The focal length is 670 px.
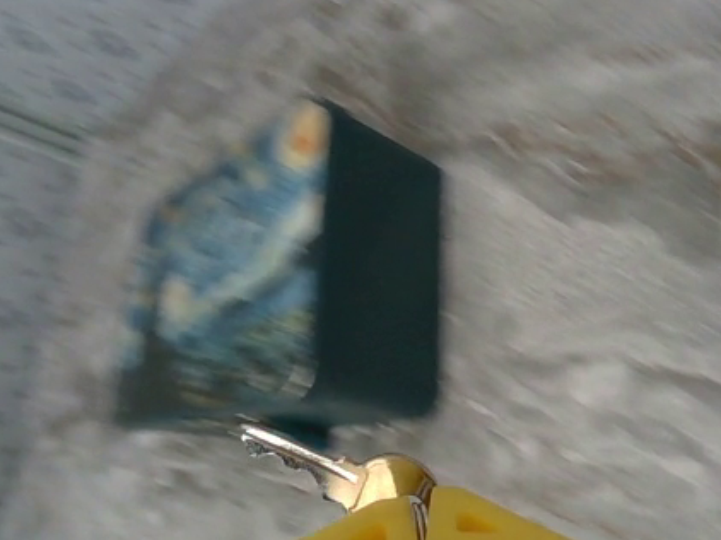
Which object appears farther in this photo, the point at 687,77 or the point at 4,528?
the point at 4,528

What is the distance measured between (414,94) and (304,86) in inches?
4.73

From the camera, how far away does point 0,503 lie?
735mm

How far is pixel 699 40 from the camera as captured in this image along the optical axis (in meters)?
0.24

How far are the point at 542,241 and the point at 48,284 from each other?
73.0 cm

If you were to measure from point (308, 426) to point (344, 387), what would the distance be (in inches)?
3.23

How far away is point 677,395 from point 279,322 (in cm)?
14.4

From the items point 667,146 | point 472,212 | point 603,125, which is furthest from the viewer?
point 472,212

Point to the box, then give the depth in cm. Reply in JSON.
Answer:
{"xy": [293, 275], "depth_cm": 25.9}

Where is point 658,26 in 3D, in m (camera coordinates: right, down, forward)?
(0.116, -0.095, 0.251)

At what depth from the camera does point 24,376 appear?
789 millimetres

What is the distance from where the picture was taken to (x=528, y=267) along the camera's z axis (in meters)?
0.27

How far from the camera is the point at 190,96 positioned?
0.61 meters

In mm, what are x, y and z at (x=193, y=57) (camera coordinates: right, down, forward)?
(-154, -198, 636)

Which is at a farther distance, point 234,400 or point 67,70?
point 67,70

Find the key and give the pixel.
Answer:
(359,472)

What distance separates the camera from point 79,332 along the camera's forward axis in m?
0.67

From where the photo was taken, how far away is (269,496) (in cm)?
35.9

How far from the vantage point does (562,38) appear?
28.8 centimetres
